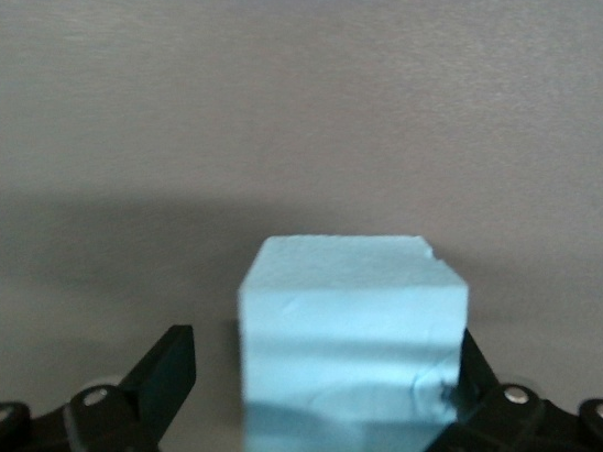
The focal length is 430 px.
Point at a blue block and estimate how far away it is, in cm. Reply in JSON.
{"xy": [353, 319], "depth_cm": 11.1}
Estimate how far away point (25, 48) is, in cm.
15.0
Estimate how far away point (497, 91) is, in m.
0.160
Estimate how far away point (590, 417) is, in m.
0.095
